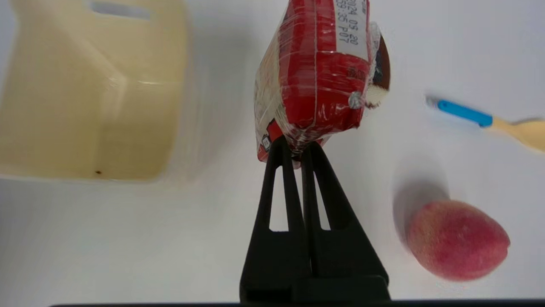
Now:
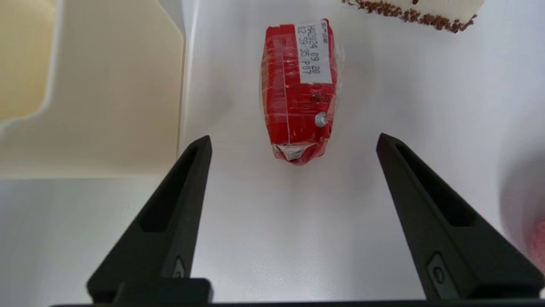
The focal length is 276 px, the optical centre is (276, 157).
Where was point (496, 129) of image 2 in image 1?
[391, 167]
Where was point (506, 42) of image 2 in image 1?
[395, 117]
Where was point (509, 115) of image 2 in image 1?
[397, 159]
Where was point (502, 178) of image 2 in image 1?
[394, 196]
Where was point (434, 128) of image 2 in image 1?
[359, 165]
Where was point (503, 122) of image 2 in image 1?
[394, 163]
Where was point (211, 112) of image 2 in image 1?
[216, 146]
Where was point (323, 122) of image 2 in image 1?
moved
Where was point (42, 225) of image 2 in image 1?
[66, 230]
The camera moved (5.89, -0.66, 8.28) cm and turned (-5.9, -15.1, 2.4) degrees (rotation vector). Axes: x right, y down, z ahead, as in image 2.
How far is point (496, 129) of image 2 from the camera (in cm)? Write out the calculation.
Same point in image 1: (391, 167)
Lens distortion: small
With the camera's turn undone = (391, 167) rotated by (5.9, 15.1, -2.4) degrees = (490, 130)
Parallax in x = 490 − 496 = -6 px, too small to triangulate
Depth by eye ≈ 18.0 cm
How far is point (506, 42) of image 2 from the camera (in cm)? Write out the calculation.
Same point in image 1: (395, 117)
Lens distortion: small
With the camera's turn undone = (395, 117) rotated by (5.9, 15.1, -2.4) degrees = (497, 70)
Parallax in y = 70 − 42 = 28 px
Pixels from centre = 70 − 157 = -87 px
Depth = (focal length × move down − pixels from centre × move ahead) / parallax = (276 × (-0.66) − (-87) × 8.28) / 28 = (-182.16 − (-720.36)) / 28 = 538.2 / 28 = 19.2 cm
